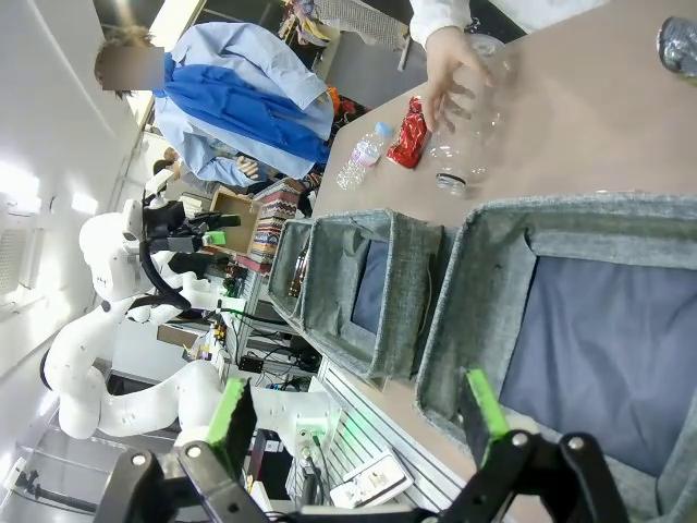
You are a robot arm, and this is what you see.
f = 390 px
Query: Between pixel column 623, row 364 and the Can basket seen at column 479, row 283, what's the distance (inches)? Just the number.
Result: 7.0
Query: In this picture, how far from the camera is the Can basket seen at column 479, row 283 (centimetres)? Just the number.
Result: 40.5
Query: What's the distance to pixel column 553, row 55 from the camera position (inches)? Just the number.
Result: 15.9
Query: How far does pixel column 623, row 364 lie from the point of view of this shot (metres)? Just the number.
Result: 0.261
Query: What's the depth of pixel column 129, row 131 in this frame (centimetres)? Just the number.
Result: 482.4
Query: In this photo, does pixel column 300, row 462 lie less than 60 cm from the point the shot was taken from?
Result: No
